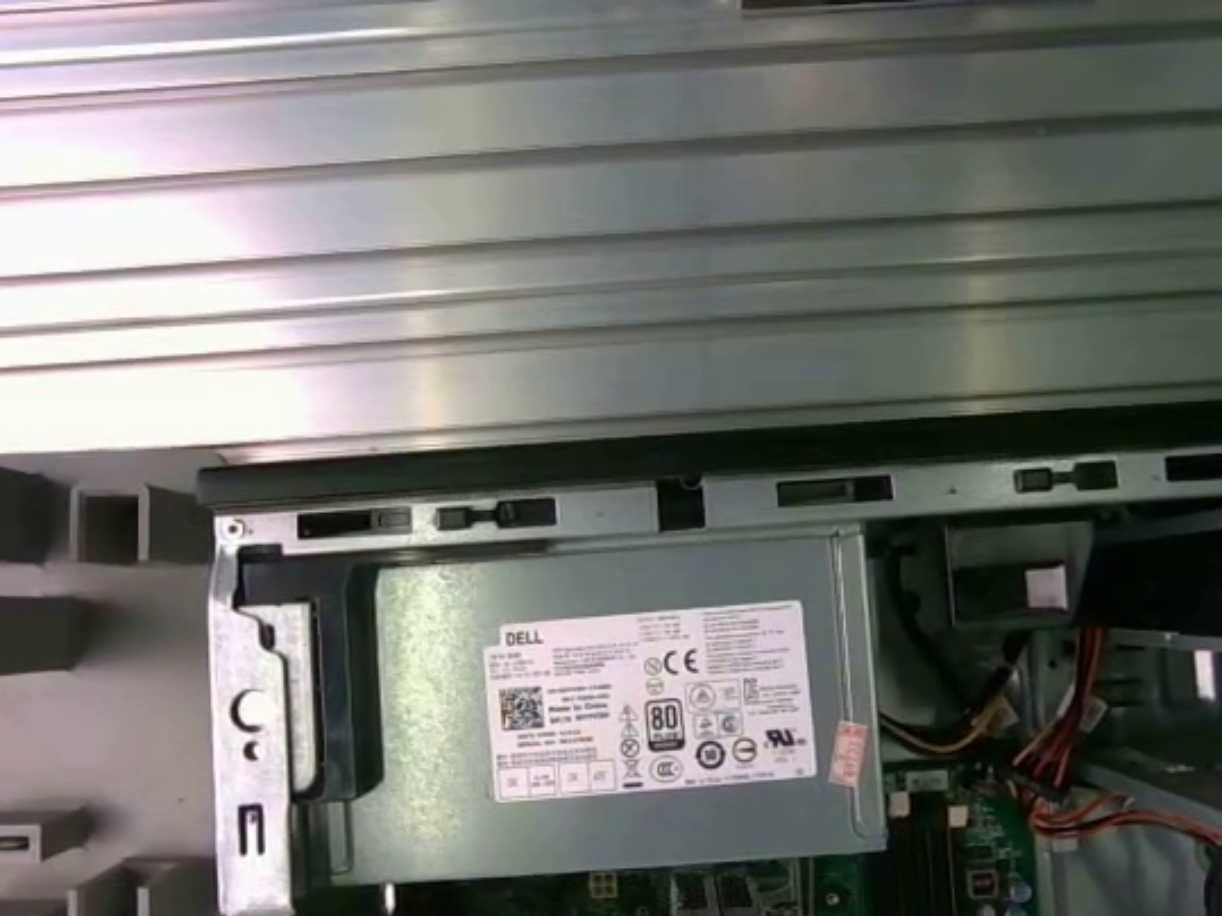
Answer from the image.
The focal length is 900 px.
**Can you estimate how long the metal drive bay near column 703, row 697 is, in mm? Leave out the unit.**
77

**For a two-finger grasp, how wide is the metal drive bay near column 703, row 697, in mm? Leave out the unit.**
42

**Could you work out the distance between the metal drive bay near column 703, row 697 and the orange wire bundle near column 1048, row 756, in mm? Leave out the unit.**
167

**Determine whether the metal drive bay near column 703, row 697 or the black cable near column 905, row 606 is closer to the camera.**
metal drive bay

